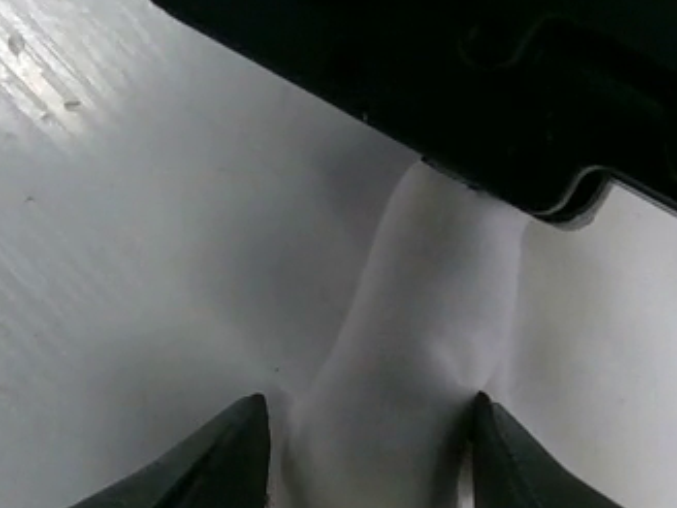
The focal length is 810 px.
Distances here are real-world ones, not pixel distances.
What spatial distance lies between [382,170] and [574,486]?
94 mm

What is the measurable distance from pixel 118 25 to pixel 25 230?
44 millimetres

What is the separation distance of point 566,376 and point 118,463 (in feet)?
0.32

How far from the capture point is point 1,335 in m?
0.15

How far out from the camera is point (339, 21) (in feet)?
0.27

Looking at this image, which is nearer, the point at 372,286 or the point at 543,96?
the point at 543,96

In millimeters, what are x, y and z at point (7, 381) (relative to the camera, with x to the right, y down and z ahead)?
(-61, 24, 152)

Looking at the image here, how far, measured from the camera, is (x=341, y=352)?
0.522ft

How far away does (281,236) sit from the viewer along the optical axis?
0.17 m

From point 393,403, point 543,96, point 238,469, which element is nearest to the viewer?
point 543,96

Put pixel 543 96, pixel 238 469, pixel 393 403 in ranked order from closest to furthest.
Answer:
1. pixel 543 96
2. pixel 238 469
3. pixel 393 403

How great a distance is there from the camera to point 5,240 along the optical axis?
0.508ft

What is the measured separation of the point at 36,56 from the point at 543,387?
125 millimetres

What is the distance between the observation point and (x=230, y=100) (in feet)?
0.55

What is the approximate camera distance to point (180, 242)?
16.3 cm

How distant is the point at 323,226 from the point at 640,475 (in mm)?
95

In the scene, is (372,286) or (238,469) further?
(372,286)

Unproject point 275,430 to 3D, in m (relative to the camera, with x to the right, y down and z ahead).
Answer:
(-0.013, 0.036, 0.163)

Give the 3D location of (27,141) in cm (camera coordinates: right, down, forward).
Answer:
(-5.8, -2.1, 15.8)

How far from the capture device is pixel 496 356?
0.536 feet

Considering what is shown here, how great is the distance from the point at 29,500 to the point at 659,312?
0.14 meters

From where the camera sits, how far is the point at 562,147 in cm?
7.5

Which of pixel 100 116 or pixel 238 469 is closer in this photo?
pixel 238 469
